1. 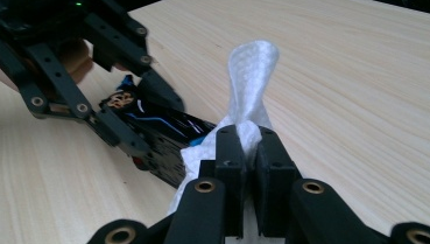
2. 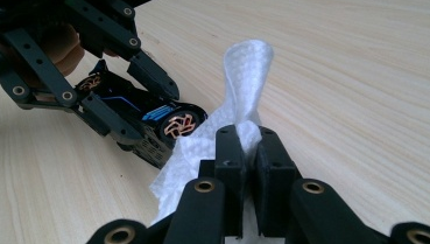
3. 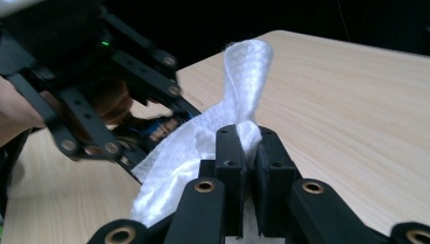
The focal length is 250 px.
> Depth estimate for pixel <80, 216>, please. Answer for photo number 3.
Around 270 millimetres.
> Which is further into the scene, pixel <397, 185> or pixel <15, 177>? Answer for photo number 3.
Pixel <15, 177> sits farther back.
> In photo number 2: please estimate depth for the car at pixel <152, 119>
Approximately 156 millimetres.
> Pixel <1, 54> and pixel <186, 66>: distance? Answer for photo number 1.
The distance is about 195 millimetres.
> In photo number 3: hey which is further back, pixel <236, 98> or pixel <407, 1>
Pixel <407, 1> is the more distant one.
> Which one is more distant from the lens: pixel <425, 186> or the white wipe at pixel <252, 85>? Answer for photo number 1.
Pixel <425, 186> is further.
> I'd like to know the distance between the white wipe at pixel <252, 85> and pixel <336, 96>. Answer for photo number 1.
The distance is about 162 millimetres.
